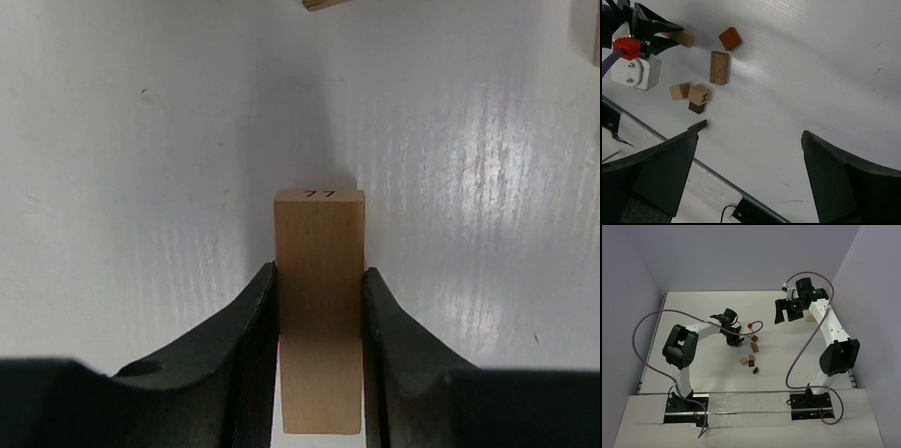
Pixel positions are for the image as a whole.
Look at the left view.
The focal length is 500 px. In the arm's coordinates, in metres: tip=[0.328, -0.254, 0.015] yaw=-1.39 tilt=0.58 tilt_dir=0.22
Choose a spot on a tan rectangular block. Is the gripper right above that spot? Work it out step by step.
Tan rectangular block: pixel (320, 228)
Where the gripper would land: (323, 277)
Offset right in the picture ≈ -0.001 m
Offset up in the picture ≈ 0.018 m
Picture right, in the arm's axes = (cos(yaw), sin(yaw)) = (cos(-1.39), sin(-1.39)) = (0.180, -0.984)
Picture up, in the arm's axes = (-sin(yaw), cos(yaw)) = (0.984, 0.180)
Move = offset right · picture right + offset up · picture up = -0.001 · (0.180, -0.984) + 0.018 · (0.984, 0.180) = (0.018, 0.004) m
New position = tip + move = (0.328, -0.254) + (0.018, 0.004) = (0.346, -0.250) m
Length of the move = √(0.018² + 0.004²) = 0.018 m
Lined up (within 0.02 m)? 0.018 < 0.02, so yes
